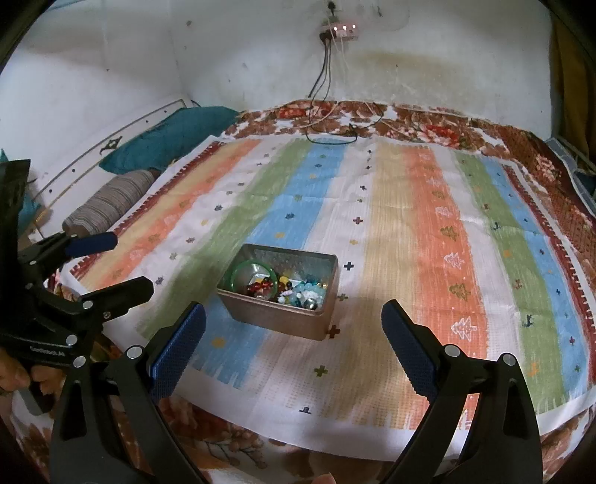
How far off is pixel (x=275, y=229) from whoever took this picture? About 457 mm.
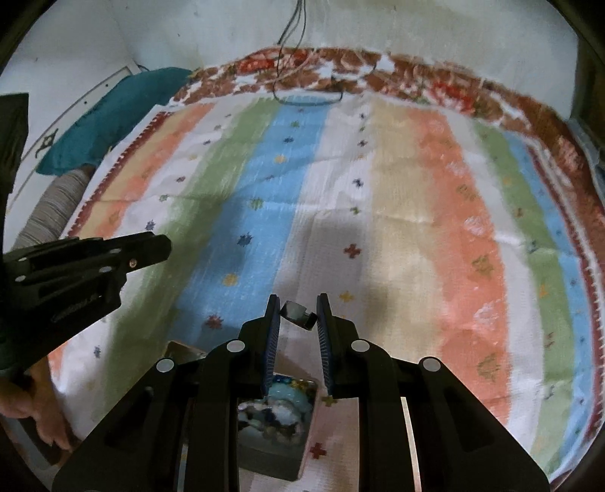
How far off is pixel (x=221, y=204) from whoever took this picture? About 348 mm.
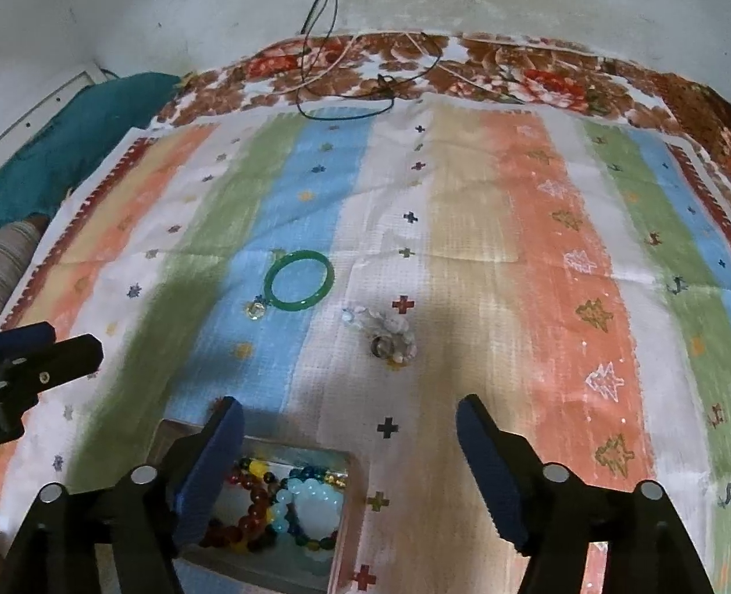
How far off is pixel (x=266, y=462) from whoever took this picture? About 249 mm.
